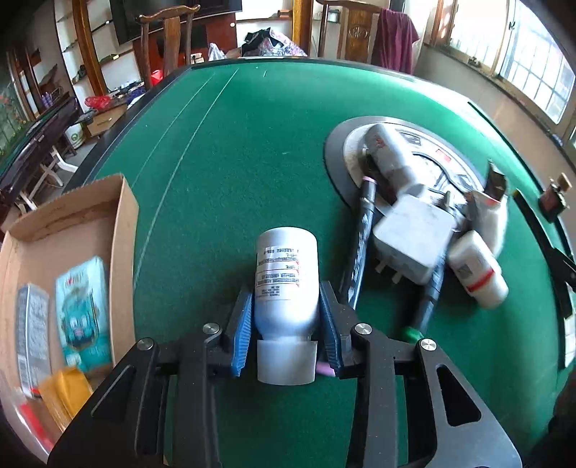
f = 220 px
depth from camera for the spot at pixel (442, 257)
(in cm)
12.7

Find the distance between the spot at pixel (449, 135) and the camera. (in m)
0.257

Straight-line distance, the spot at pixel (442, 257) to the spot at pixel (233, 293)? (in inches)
5.6

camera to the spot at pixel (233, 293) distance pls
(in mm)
134

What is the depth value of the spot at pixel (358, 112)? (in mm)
262

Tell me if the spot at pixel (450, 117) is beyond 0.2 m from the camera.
yes

